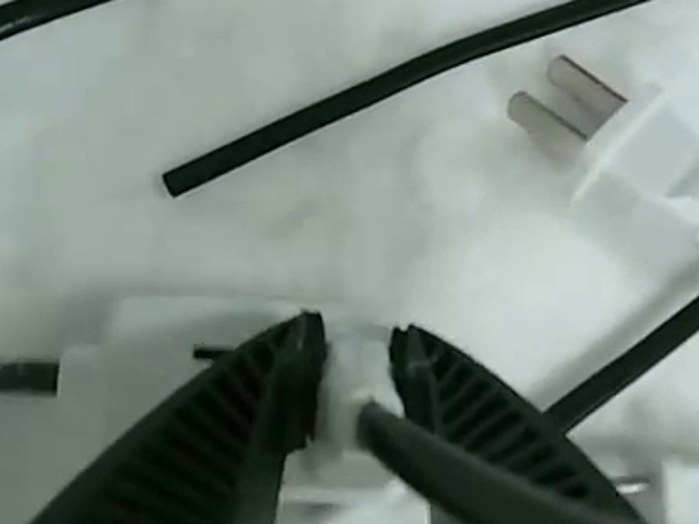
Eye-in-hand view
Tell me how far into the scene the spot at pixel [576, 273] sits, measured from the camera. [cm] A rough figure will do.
about 15 cm
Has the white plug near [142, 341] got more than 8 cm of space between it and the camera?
yes
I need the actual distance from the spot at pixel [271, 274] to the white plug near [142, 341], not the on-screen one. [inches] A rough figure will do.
about 1 in
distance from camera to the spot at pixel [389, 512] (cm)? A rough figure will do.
about 14 cm
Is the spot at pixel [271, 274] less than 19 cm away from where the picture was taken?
yes
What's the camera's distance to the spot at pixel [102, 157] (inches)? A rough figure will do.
about 6 in
